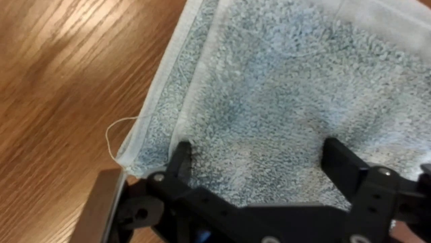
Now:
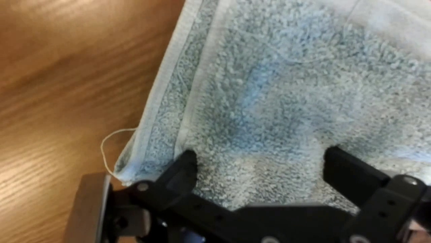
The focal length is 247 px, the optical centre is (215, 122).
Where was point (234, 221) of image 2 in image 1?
on the gripper
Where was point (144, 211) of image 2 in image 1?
on the gripper
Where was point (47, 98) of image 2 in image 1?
out of view
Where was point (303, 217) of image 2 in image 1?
on the gripper
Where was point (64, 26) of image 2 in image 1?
out of view
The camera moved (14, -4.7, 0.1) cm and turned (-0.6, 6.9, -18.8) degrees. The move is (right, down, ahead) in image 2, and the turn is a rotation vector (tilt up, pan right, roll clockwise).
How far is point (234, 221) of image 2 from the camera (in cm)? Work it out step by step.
Match in image 1: it moves with the camera, so can't triangulate
Depth by eye ≈ 8.0 cm
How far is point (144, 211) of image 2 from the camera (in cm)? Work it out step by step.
Match in image 1: it moves with the camera, so can't triangulate
Depth by eye ≈ 9.8 cm
